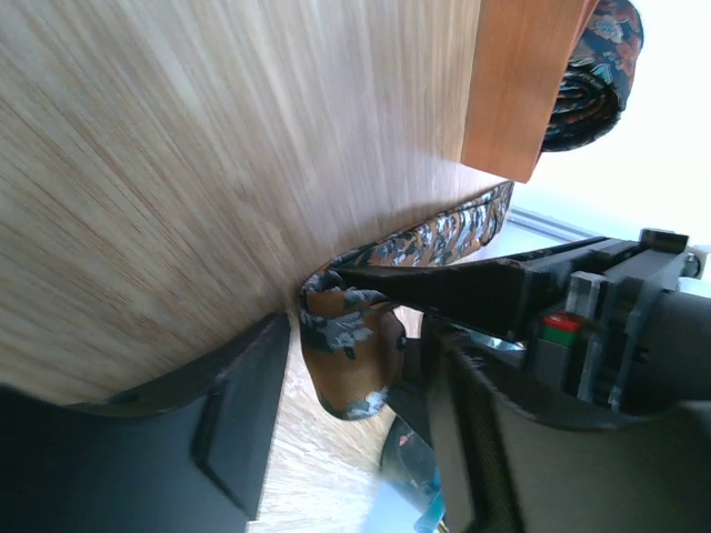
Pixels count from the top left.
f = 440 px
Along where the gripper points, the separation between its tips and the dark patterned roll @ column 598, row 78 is 14.6 cm.
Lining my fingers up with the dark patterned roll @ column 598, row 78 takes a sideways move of 13.2 cm to the right.
